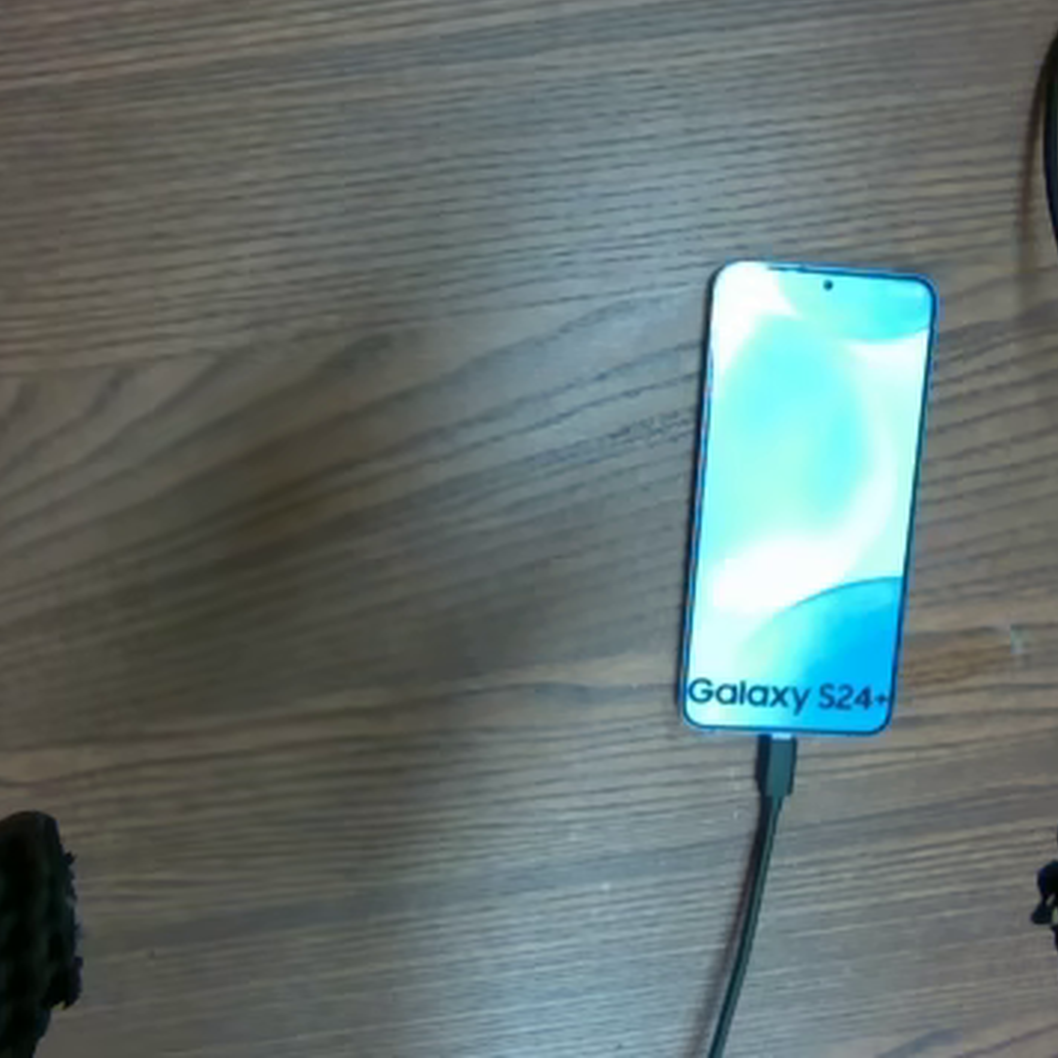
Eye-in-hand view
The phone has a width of 7 cm.
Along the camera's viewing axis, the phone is 32 cm out.
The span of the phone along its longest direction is 16 cm.
